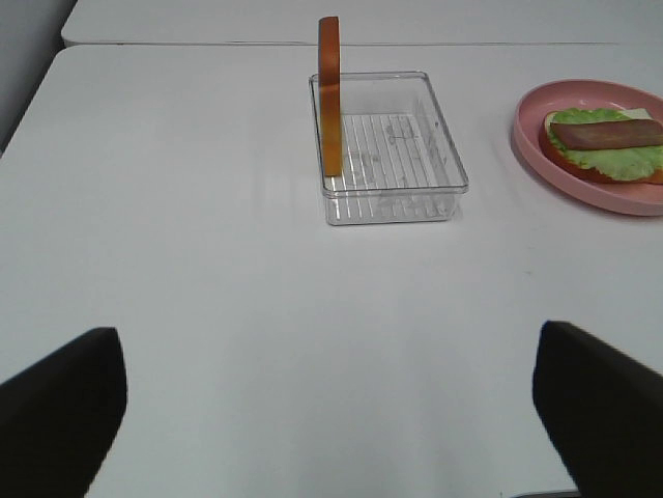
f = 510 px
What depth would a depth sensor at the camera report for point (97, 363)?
roughly 4.2 inches
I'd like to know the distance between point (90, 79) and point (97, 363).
roughly 23.6 inches
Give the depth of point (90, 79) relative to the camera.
roughly 24.3 inches
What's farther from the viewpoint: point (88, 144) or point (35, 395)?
point (88, 144)
